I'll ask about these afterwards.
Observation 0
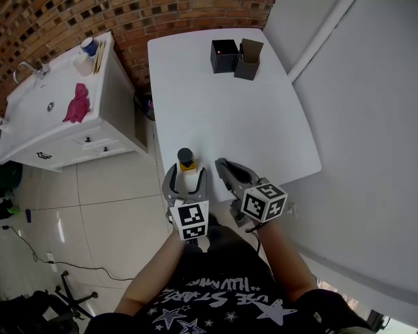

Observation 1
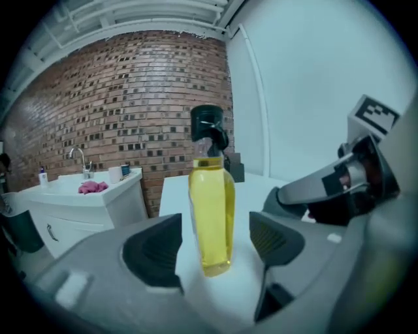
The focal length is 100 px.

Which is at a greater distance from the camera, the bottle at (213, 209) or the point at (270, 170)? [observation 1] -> the point at (270, 170)
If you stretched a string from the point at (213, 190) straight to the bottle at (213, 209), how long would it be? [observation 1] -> 17 mm
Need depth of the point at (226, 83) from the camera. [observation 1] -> 838 mm
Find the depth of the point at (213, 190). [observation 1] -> 81 mm
